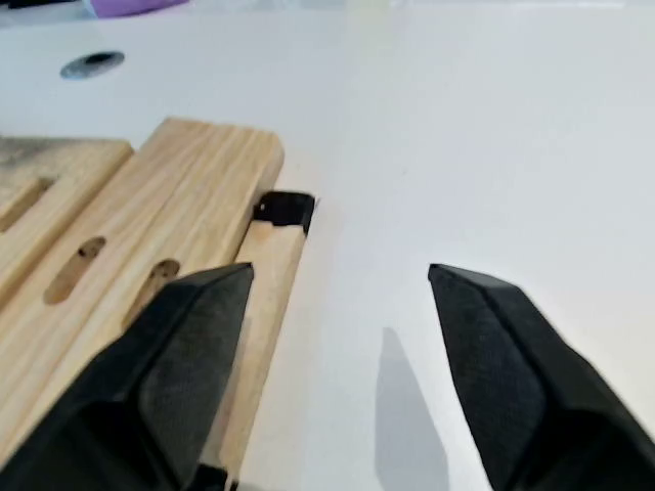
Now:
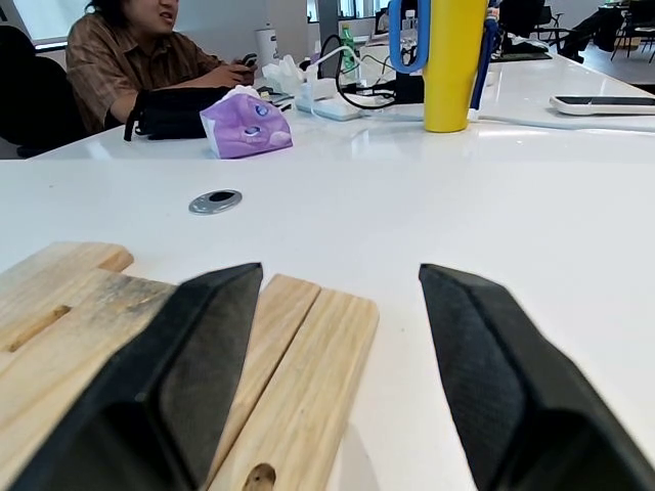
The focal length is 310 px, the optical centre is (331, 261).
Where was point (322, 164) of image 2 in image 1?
[224, 14]
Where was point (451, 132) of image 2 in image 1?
out of view
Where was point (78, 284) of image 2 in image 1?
out of view
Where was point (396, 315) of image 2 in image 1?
[303, 152]
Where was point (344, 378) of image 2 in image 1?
[243, 196]
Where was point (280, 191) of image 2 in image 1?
[174, 46]
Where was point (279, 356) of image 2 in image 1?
[175, 187]
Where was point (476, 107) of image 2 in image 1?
out of view
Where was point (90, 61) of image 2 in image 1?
out of view
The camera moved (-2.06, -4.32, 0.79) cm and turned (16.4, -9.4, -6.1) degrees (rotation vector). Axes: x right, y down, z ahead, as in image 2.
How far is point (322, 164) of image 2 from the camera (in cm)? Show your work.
Match in image 1: (224, 14)
Lens distortion: small
Corrected for the turn = (224, 14) rotated by (-16.4, 9.4, 6.1) degrees = (308, 135)
Shift in y = 135 − 164 = -29 px
Pixels from centre = 135 − 261 = -126 px
Depth = (focal length × move down − pixels from centre × move ahead) / shift = (310 × (-4.32) − (-126) × 0.79) / (-29) = (-1339.2 − (-99.54)) / (-29) = -1239.66 / (-29) = 42.7 cm
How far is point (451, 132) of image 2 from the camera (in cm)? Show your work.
Match in image 1: out of view, so can't triangulate
Depth ≈ 48.2 cm
